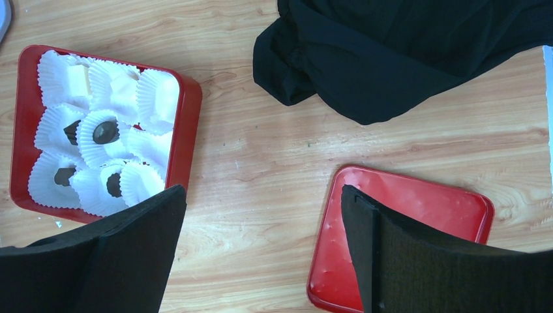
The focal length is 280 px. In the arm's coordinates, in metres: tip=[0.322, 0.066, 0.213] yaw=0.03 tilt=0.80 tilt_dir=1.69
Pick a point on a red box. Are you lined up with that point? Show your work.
Red box: at (29, 107)
Where the gripper would land if lowered straight down: (284, 159)
Error right in the picture: about -0.288 m
Error up in the picture: about 0.061 m
Picture right, in the arm's axes = (cos(yaw), sin(yaw)) = (cos(0.03), sin(0.03)) = (1.000, 0.030)
Picture up, in the arm's axes = (-sin(yaw), cos(yaw)) = (-0.030, 1.000)
Move = error right * picture right + error up * picture up = -0.288 * (1.000, 0.030) + 0.061 * (-0.030, 1.000) = (-0.290, 0.052) m
New position = tip + move = (0.322, 0.066) + (-0.290, 0.052) = (0.032, 0.118) m
Distance to move = sqrt((-0.290)^2 + 0.052^2) = 0.295 m
Lined up (within 0.02 m)? 0.295 >= 0.02, so no
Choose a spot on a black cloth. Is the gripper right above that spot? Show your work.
Black cloth: at (375, 53)
Where the gripper would land if lowered straight down: (284, 159)
Error right in the picture: about 0.084 m
Error up in the picture: about 0.103 m
Picture right, in the arm's axes = (cos(yaw), sin(yaw)) = (cos(0.03), sin(0.03)) = (1.000, 0.030)
Picture up, in the arm's axes = (-sin(yaw), cos(yaw)) = (-0.030, 1.000)
Move = error right * picture right + error up * picture up = 0.084 * (1.000, 0.030) + 0.103 * (-0.030, 1.000) = (0.081, 0.106) m
New position = tip + move = (0.322, 0.066) + (0.081, 0.106) = (0.403, 0.172) m
Distance to move = sqrt(0.081^2 + 0.106^2) = 0.133 m
Lined up (within 0.02 m)? 0.133 >= 0.02, so no
